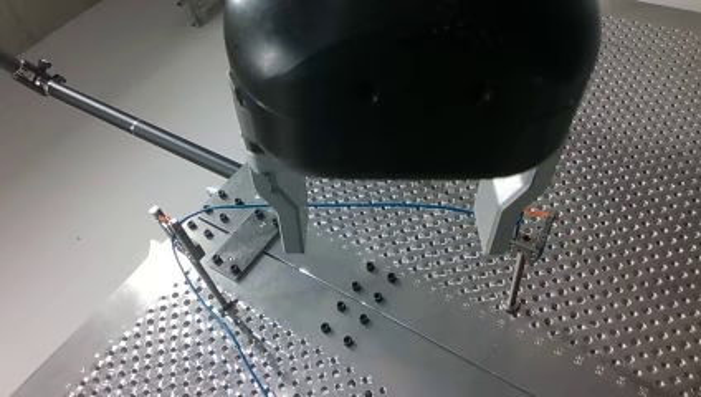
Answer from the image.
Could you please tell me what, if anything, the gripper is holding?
Nothing appears to be held
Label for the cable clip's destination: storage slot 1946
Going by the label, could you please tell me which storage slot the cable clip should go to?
The cable clip should go to storage slot 1946.
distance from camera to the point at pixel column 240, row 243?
The depth is 63.2 centimeters.
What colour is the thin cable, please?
Blue
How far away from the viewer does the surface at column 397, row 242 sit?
61.1 centimeters.
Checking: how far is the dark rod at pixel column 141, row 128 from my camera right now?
The dark rod at pixel column 141, row 128 sits about 84.9 centimeters away.
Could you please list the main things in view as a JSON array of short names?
["gripper", "thin cable", "metal surface with rows of holes", "metal posts", "long rod", "bolts", "metal plate"]
